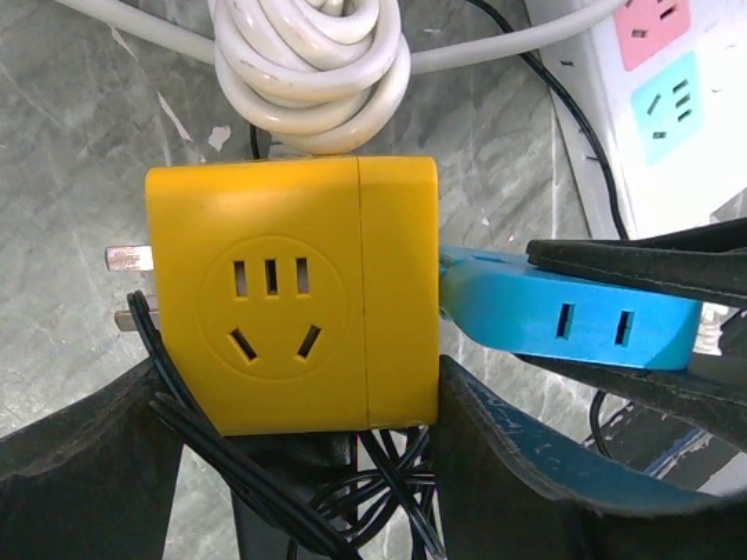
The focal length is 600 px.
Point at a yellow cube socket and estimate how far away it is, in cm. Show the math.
Position in the image: (294, 240)
Opposite edges: (158, 302), (436, 290)
Span in the image = √((436 - 158)² + (302 - 290)²) = 278 px
Actual span ≈ 5.7 cm
Depth = focal length × actual span / span in the image = 600 × 5.7 / 278 = 12.3 cm
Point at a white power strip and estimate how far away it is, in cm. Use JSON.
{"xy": [660, 77], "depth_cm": 22.4}
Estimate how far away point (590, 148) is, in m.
0.240
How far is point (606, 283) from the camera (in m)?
0.129
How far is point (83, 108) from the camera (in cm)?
17.9
